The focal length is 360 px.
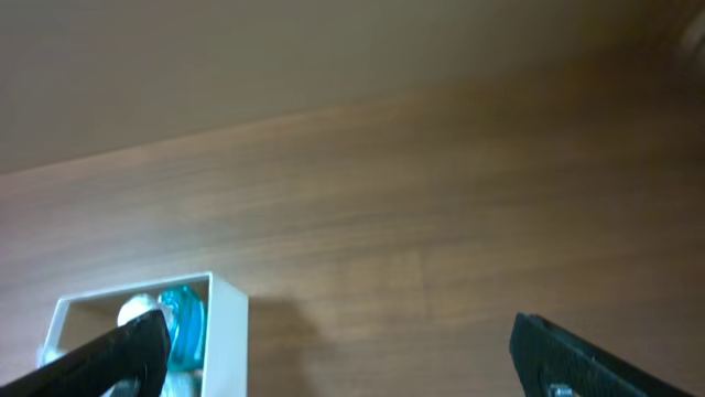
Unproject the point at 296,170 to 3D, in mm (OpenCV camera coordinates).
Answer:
(-82, -42, 564)

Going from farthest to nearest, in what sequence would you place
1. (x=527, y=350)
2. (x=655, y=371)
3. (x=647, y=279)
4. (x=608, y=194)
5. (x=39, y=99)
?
(x=39, y=99), (x=608, y=194), (x=647, y=279), (x=655, y=371), (x=527, y=350)

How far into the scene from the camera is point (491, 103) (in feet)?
1.874

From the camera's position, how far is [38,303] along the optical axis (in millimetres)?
515

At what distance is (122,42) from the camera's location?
1.590ft

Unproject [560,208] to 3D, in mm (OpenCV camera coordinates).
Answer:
(276, 16, 465)

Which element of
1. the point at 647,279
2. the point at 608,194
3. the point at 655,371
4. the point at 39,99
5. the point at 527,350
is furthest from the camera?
the point at 39,99

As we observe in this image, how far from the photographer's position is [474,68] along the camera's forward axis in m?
0.596

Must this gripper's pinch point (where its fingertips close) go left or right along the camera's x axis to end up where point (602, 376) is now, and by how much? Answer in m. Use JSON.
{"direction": "right", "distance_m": 0.046}

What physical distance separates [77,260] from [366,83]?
53.2 cm

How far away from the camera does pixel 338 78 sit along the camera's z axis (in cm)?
58.1

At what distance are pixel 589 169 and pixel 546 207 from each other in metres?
0.089

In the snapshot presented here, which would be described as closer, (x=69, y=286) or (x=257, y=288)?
(x=257, y=288)

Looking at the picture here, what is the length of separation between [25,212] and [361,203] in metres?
0.585

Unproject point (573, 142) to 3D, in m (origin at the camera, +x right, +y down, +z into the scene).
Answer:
(0.323, -0.078, 0.512)

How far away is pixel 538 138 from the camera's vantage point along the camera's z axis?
0.525 meters

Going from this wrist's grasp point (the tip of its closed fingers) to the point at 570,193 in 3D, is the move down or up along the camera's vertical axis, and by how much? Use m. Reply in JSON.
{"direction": "up", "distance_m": 0.040}

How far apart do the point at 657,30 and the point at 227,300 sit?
0.750m

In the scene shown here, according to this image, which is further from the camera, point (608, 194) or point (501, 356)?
point (608, 194)

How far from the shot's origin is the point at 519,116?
550 millimetres

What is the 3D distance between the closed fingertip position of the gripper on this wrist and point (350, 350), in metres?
0.355

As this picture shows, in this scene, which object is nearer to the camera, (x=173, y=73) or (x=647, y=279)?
(x=647, y=279)

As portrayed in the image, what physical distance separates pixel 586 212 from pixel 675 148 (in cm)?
16.6

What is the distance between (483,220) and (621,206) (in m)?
0.174

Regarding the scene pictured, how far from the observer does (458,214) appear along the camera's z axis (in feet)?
1.587

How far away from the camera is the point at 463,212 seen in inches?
19.07

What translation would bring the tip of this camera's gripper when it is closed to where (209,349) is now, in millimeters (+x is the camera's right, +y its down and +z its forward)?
(-136, 114, 253)
